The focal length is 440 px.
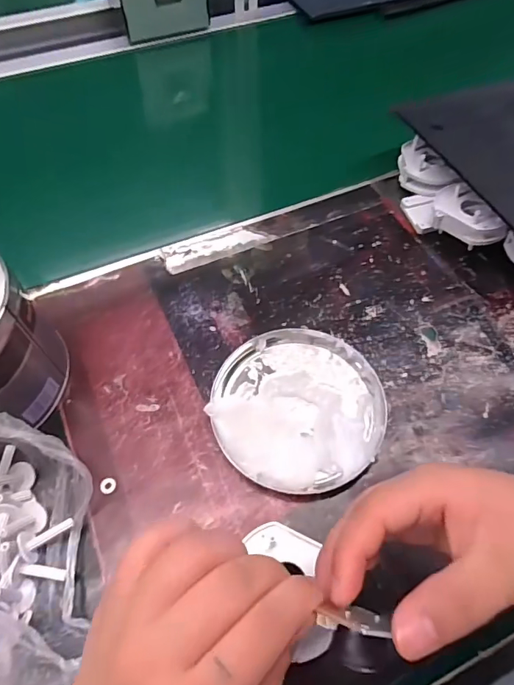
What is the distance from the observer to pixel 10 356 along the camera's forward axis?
285 mm

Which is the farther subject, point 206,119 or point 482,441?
point 206,119

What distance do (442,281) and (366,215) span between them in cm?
10.6

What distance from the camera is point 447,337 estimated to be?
1.219ft

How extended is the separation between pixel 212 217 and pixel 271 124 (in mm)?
222

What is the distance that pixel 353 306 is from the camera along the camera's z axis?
39.0 centimetres

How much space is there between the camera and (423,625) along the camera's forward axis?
0.514 ft

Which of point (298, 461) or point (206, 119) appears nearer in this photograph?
point (298, 461)

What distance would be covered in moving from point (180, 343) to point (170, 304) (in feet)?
0.140

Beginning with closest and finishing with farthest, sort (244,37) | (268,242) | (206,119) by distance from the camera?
1. (268,242)
2. (244,37)
3. (206,119)

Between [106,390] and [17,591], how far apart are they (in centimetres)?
14.2

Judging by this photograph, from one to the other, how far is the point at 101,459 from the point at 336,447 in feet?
0.560

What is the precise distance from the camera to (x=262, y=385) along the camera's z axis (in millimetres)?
350

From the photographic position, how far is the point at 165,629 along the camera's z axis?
0.155 meters

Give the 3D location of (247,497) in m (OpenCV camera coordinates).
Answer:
(-0.007, 0.108, 0.307)

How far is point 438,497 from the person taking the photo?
19.1 cm

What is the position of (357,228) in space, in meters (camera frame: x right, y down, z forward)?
(0.100, -0.114, 0.440)

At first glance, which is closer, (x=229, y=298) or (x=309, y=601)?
(x=309, y=601)

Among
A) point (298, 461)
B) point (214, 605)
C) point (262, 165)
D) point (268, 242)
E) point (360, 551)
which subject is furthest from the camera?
point (262, 165)

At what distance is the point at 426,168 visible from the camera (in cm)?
44.7

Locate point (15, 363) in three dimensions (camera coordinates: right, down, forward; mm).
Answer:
(-160, 14, 292)

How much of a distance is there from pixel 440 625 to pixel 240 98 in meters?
0.881

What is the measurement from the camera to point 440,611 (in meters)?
0.158
